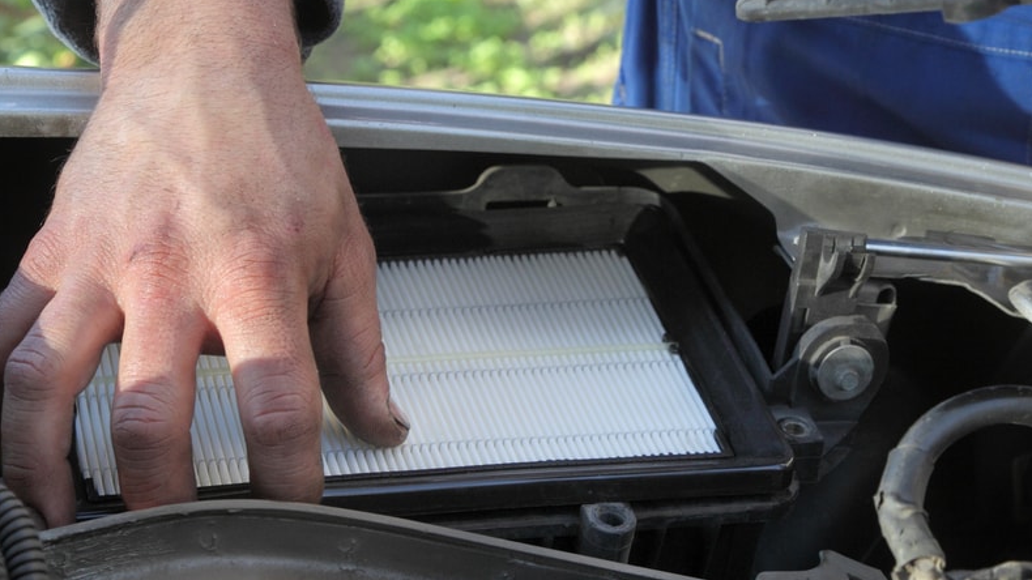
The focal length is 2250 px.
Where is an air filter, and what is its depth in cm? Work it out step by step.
Pixel: (516, 365)
Edges: (79, 409), (733, 345)
Size in the image = sqrt((733 - 79)**2 + (409 - 345)**2) = 657 px
Physical size ~ 19.4 cm
Distance from the camera = focal length * physical size / size in the image = 2250 * 19.4 / 657 = 66.4 cm
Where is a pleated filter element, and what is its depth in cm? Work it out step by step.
Pixel: (478, 372)
Edges: (76, 427), (676, 349)
Size in the image = sqrt((676 - 76)**2 + (427 - 349)**2) = 605 px
Physical size ~ 17.8 cm
Distance from the camera = focal length * physical size / size in the image = 2250 * 17.8 / 605 = 66.2 cm
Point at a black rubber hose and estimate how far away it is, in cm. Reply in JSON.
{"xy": [972, 419], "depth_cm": 61.7}
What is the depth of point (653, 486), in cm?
62.5
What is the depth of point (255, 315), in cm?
59.4
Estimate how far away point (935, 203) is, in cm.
69.0
